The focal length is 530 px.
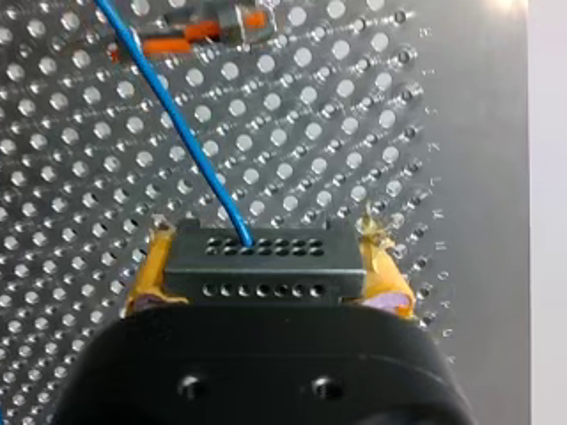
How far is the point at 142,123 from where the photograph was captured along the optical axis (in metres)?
0.302

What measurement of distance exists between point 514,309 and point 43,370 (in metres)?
0.316

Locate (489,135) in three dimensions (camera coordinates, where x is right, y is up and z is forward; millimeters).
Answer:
(111, 42, 293)

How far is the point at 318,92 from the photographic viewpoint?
0.951ft

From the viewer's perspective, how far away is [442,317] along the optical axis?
1.095ft

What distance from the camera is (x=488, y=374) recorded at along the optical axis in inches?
13.64

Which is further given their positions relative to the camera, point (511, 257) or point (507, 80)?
point (511, 257)

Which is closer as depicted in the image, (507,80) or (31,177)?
(507,80)

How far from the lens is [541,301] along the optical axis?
334 mm

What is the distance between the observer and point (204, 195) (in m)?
0.315

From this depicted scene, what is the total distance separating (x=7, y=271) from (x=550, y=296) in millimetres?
343

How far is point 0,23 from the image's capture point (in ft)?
0.941

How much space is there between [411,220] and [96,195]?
0.620 ft

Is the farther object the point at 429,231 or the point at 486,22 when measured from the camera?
the point at 429,231

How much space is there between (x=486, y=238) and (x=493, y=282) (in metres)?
0.030

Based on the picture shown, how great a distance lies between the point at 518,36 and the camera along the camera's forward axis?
27.4 cm

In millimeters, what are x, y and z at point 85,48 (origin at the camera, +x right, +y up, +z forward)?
(-108, 90, 288)
